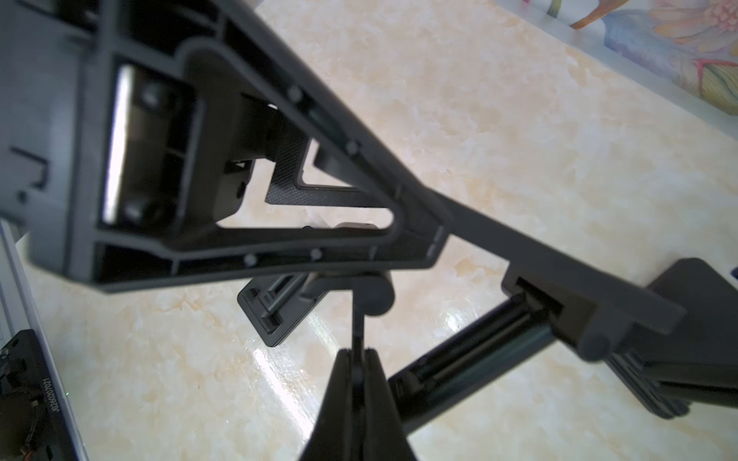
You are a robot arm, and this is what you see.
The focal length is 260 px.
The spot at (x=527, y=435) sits 22 centimetres from the camera.
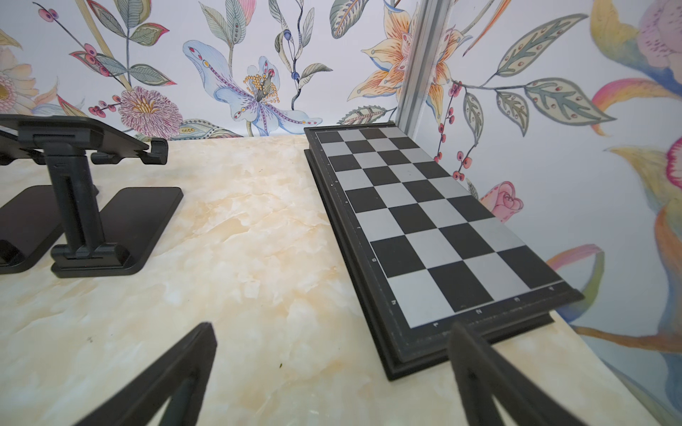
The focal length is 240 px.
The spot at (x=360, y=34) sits 41 centimetres from the camera.
